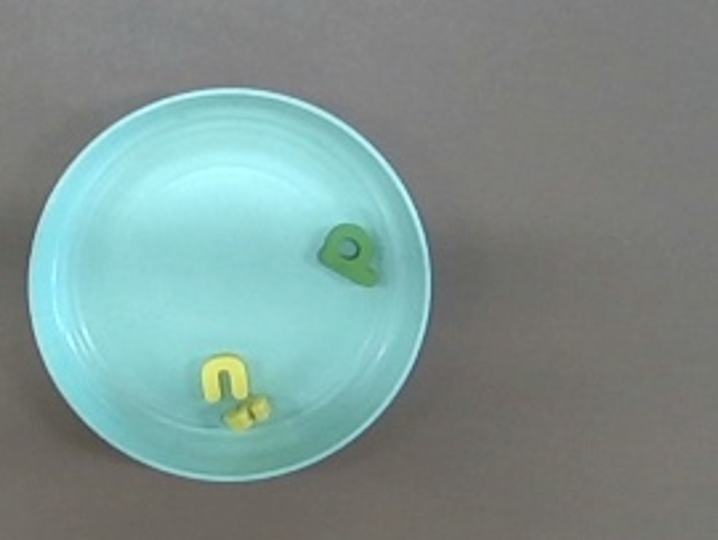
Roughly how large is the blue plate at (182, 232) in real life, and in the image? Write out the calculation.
Real size ~ 19.7 cm
Edges: (89, 424), (369, 144)
Size in the image = sqrt((369 - 89)**2 + (424 - 144)**2) = 396 px
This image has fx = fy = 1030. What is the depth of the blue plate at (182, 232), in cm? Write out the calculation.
Depth = focal length * real size / size in the image = 1030 * 19.7 / 396 = 51.2 cm
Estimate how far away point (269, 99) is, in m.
0.496
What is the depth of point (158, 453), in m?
0.526
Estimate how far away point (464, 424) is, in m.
0.550
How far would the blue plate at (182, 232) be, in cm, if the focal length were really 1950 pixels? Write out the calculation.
Depth = focal length * real size / size in the image = 1950 * 19.7 / 396 = 97.0 cm
